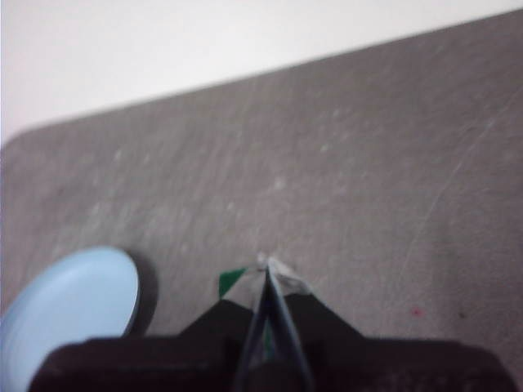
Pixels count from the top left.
Tell me the horizontal and vertical moves to align the end effector with the plate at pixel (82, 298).
0.234 m left / 0.220 m down
how far ahead of the gripper tips is the plate along its axis
0.276 m
